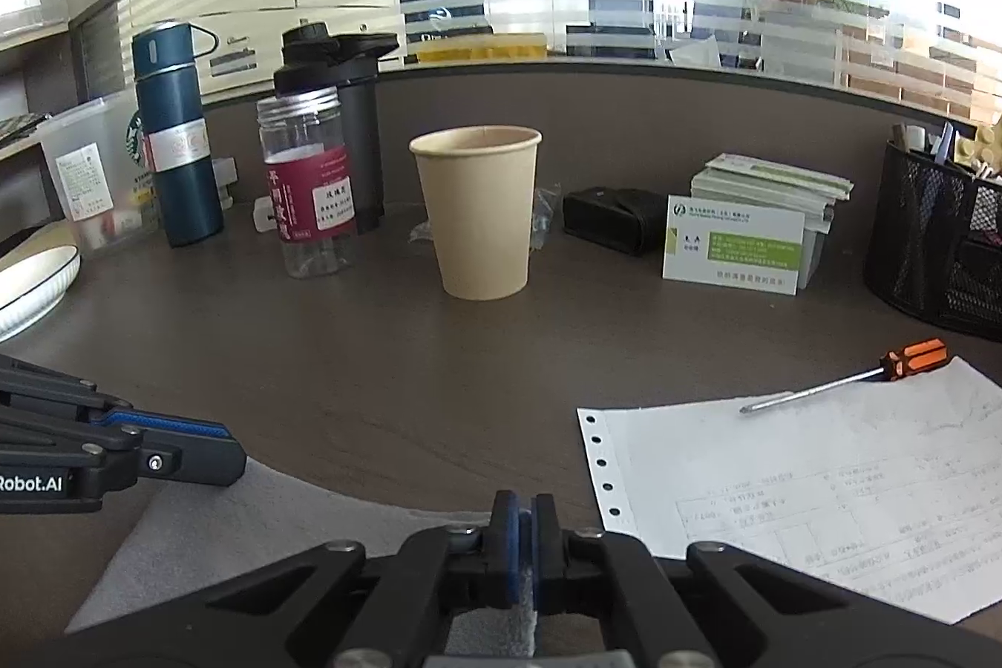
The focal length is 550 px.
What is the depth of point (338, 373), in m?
0.274
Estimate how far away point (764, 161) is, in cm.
36.3
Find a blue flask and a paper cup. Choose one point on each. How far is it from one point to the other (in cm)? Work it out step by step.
Blue flask: at (174, 133), depth ≈ 42.1 cm
Paper cup: at (479, 211), depth ≈ 30.0 cm
Gap in the image plane ≈ 34.4 cm
Depth gap = 42.1 − 30.0 = 12.1 cm
Total distance = √(gap in the image plane² + depth gap²) = √(34.4² + 12.1²) = 36.5 cm
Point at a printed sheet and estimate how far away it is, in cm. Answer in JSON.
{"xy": [839, 479], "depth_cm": 19.2}
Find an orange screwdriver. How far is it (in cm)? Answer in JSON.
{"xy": [847, 378], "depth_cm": 24.0}
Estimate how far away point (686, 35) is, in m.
0.359
